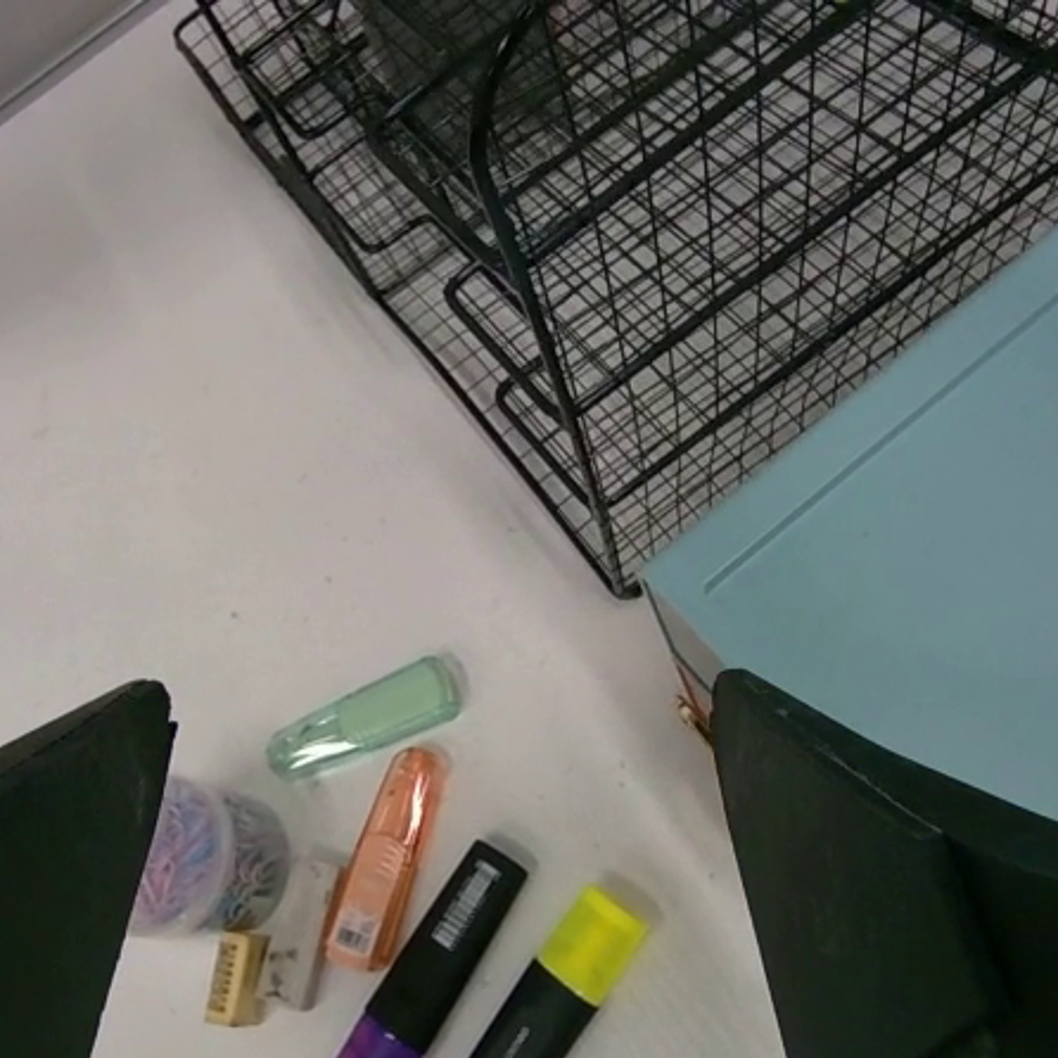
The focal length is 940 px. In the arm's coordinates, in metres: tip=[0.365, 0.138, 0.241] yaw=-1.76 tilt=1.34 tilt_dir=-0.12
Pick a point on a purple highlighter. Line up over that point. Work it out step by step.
Purple highlighter: pixel (402, 1021)
Going straight down, the gripper lands at: (624, 884)
Offset right in the image ≈ -0.080 m
Offset up in the image ≈ -0.045 m
Image right, in the arm's axes = (cos(yaw), sin(yaw)) = (cos(-1.76), sin(-1.76)) = (-0.188, -0.982)
Image up, in the arm's axes = (-sin(yaw), cos(yaw)) = (0.982, -0.188)
Move = offset right × image right + offset up × image up = -0.080 × (-0.188, -0.982) + (-0.045) × (0.982, -0.188) = (-0.029, 0.087) m
Goal = tip + move = (0.365, 0.138) + (-0.029, 0.087) = (0.336, 0.225) m
Distance to move = √((-0.029)² + 0.087²) = 0.092 m
Lined up already (within 0.02 m)? 0.092 ≥ 0.02, so no
